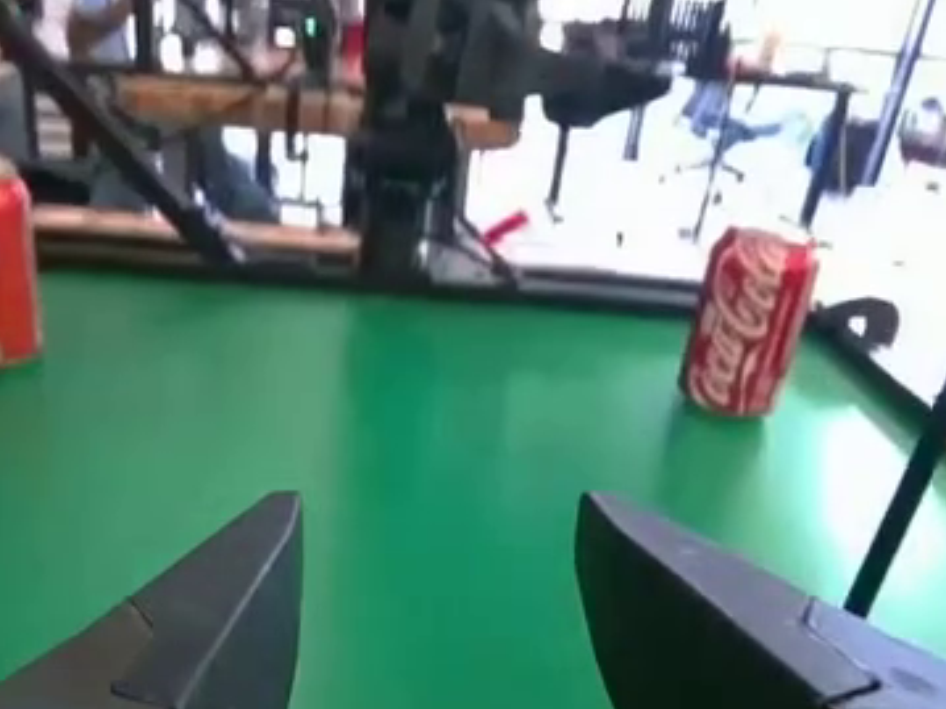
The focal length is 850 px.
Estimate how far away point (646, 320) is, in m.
0.724
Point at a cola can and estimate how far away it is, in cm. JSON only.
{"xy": [747, 320], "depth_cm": 52.9}
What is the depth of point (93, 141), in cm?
68.3
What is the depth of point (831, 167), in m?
3.831
